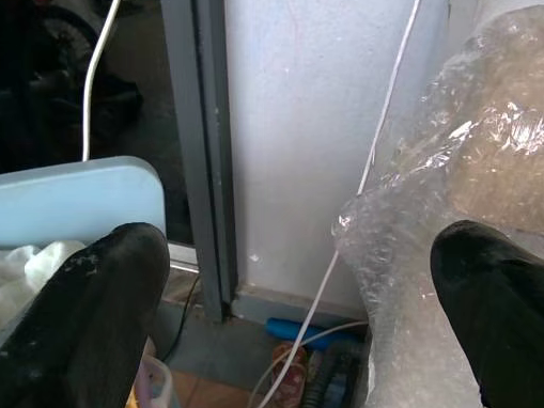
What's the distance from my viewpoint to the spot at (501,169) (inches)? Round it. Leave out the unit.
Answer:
6
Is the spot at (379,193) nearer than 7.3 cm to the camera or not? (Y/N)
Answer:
N.
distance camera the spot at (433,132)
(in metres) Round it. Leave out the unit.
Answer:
0.16
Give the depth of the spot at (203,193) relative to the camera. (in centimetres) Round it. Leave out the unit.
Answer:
84
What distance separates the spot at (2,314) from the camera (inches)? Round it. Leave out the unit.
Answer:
12
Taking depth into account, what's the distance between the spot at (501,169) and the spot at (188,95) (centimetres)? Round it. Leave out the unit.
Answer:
65
